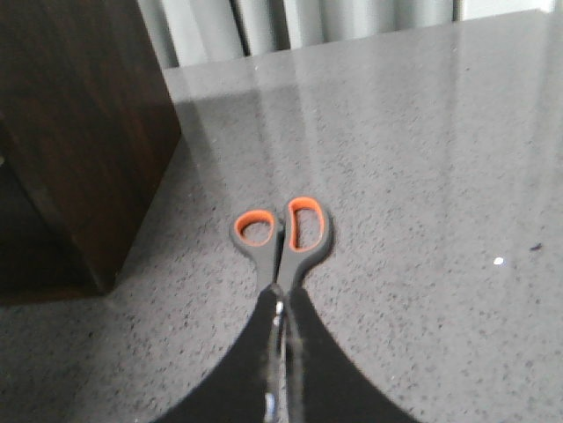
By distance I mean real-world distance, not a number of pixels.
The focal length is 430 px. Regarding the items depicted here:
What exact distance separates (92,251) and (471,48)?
517 mm

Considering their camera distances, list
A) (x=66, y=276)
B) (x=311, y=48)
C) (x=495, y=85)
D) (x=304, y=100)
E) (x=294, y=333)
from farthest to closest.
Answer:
1. (x=311, y=48)
2. (x=304, y=100)
3. (x=495, y=85)
4. (x=66, y=276)
5. (x=294, y=333)

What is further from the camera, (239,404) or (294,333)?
(294,333)

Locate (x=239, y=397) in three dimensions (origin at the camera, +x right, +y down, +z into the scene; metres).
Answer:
(-0.007, 0.030, 0.067)

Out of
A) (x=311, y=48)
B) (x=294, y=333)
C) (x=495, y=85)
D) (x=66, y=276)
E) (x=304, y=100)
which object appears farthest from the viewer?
(x=311, y=48)

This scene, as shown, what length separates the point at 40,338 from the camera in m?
0.28

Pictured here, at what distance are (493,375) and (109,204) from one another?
268mm

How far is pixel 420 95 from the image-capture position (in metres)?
0.48

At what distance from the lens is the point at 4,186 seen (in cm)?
24.8

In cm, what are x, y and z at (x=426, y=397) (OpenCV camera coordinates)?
(6.9, 9.5, 21.3)

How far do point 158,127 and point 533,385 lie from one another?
0.37 meters

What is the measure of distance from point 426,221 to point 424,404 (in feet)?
0.45

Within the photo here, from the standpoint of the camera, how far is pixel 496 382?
21.3 centimetres

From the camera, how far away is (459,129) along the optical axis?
0.41 meters

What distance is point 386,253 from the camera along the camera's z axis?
0.969 feet

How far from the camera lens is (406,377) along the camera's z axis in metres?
0.22

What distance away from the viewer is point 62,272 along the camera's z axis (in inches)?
11.53

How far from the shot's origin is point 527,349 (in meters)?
0.22

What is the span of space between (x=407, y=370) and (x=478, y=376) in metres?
0.03

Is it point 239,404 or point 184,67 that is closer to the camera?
point 239,404

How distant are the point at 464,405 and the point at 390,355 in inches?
1.66

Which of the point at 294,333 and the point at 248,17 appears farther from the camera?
the point at 248,17

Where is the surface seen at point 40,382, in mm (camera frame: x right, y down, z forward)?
(-145, 107, 258)
